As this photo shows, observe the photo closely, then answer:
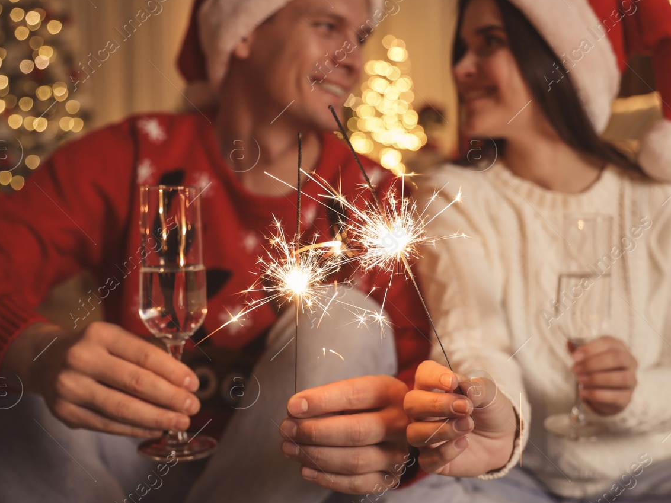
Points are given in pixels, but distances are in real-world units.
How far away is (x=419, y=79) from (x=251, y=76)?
403 centimetres

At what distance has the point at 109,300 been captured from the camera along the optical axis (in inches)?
43.5

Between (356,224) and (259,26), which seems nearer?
(356,224)

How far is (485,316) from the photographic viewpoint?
94 centimetres

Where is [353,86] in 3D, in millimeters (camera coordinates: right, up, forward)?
(32, 285, 1183)

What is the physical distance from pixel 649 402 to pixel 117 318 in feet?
2.64

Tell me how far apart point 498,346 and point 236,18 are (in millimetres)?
671

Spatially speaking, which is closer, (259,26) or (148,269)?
(148,269)

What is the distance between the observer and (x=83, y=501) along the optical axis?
811 millimetres

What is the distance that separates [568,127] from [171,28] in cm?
464

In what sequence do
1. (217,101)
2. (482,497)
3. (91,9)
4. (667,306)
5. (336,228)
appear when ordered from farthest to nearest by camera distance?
1. (91,9)
2. (217,101)
3. (667,306)
4. (482,497)
5. (336,228)

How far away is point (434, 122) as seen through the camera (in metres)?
4.67

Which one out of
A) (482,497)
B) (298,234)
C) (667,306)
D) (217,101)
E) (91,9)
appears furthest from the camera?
(91,9)

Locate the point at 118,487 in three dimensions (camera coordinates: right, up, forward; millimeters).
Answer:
(-271, -296, 851)

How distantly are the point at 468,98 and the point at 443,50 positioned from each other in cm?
413

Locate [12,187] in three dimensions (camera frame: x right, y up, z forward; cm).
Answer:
(-186, 37, 399)

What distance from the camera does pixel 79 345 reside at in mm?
663

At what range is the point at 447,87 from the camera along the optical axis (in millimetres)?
4961

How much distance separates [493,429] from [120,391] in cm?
37

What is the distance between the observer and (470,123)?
1.01m

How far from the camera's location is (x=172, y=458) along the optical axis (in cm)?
69

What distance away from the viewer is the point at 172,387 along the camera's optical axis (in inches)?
24.7

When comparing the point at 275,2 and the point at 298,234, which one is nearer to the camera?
the point at 298,234
